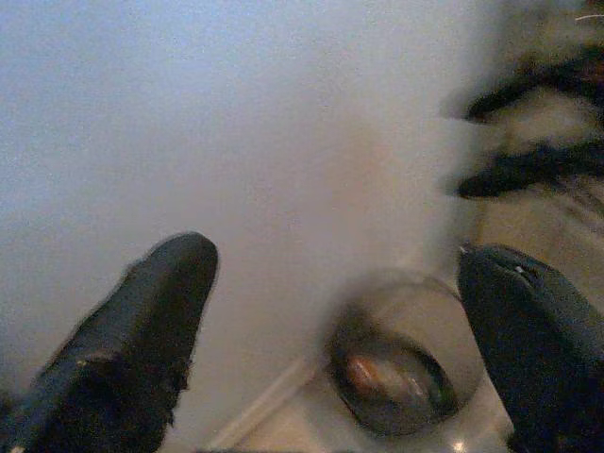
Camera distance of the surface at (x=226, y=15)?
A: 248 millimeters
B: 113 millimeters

A

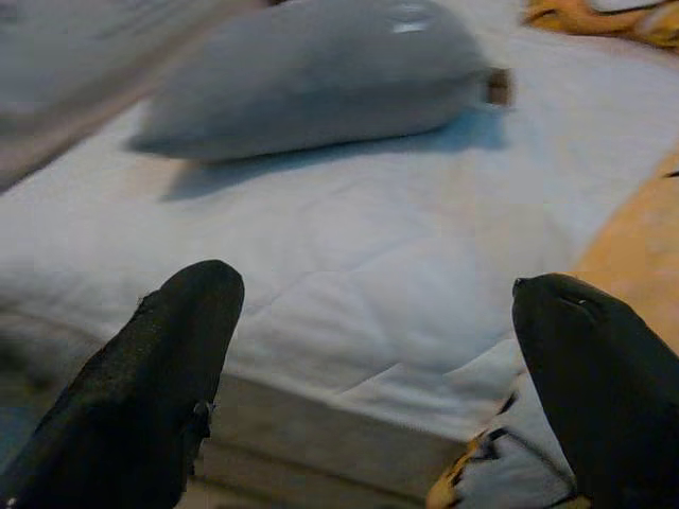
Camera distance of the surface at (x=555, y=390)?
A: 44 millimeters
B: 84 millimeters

B

